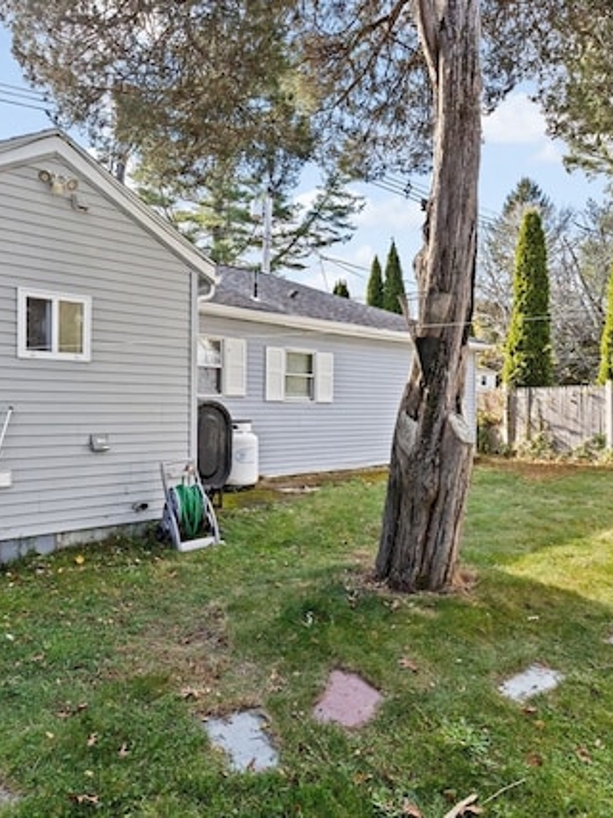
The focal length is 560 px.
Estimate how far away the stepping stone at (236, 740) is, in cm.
249.6
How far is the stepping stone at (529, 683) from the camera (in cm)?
293.8
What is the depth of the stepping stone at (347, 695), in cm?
277.5
